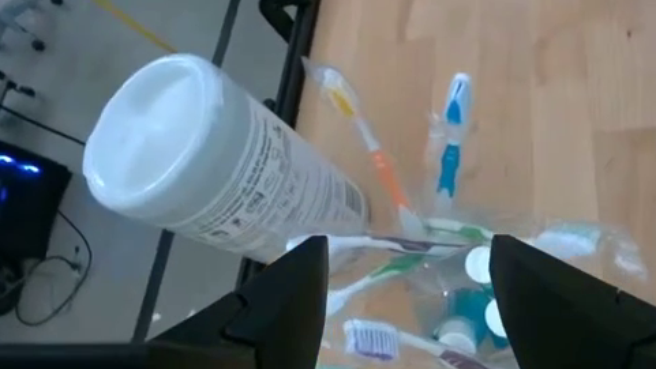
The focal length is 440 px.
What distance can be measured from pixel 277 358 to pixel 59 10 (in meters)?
3.760

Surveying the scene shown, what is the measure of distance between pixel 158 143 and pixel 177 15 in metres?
2.376

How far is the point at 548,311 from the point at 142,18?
2839 millimetres

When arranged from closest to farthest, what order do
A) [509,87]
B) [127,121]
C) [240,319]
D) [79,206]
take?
[240,319] < [127,121] < [509,87] < [79,206]

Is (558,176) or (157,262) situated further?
(157,262)

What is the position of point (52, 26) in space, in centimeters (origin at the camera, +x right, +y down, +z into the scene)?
(-183.5, -106.2, 307.6)

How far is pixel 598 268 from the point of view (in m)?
0.306

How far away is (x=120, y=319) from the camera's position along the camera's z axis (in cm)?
175.1

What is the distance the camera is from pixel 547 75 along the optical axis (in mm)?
376

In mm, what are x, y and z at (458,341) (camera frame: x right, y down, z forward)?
(75, 90, 249)

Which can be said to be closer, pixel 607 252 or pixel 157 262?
pixel 607 252

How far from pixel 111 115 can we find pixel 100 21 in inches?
116.12

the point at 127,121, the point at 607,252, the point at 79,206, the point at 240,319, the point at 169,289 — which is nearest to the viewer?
the point at 240,319

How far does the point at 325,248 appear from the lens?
103 millimetres

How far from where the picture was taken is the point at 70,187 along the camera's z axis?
225.7 centimetres

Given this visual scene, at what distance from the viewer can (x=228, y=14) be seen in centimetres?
214.4

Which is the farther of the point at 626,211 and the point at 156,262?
the point at 156,262

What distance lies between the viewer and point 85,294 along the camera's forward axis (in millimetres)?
1902

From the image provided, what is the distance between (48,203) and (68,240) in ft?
0.795

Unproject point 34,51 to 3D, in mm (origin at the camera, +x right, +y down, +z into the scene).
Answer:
(-1932, -888, 3058)

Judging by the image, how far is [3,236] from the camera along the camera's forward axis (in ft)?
6.699

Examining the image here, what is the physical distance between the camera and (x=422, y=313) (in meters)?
0.360

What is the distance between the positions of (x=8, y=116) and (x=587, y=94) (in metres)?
3.260
